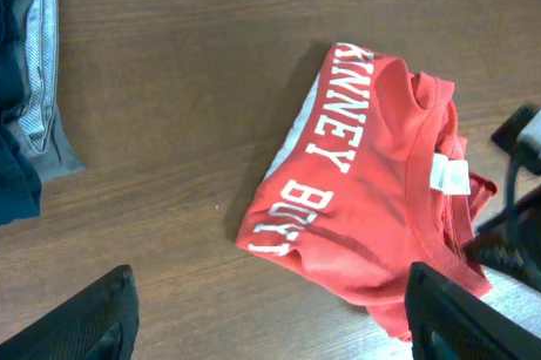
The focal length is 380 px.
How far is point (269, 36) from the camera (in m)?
0.401
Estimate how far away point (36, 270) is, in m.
0.308
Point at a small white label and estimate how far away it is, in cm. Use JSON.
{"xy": [450, 172], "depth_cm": 37.1}
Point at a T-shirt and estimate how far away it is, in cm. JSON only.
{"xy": [350, 218], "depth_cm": 33.8}
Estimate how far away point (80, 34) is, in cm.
35.5
